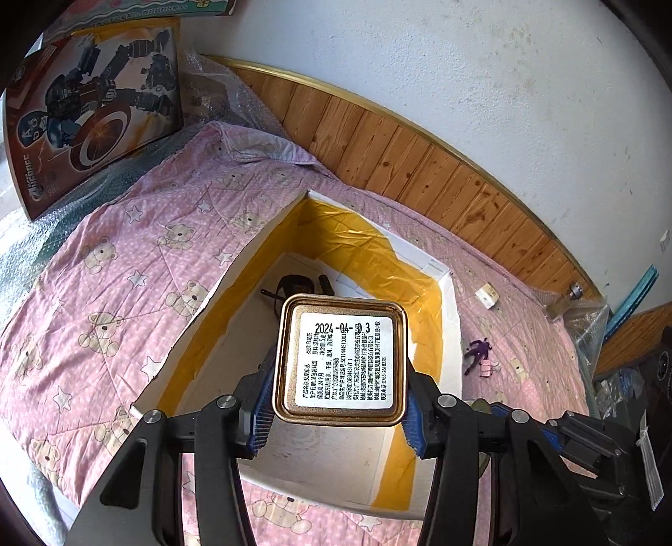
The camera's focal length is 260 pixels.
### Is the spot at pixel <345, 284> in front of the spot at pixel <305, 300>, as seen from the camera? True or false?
False.

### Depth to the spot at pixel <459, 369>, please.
22 centimetres.

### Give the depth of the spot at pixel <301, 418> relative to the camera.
8 centimetres.

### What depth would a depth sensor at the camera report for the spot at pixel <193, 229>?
36 centimetres.

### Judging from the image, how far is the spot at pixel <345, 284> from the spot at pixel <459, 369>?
23 centimetres.

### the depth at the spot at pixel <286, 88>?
51 centimetres.

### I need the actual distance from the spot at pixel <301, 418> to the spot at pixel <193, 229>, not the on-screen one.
37 centimetres.

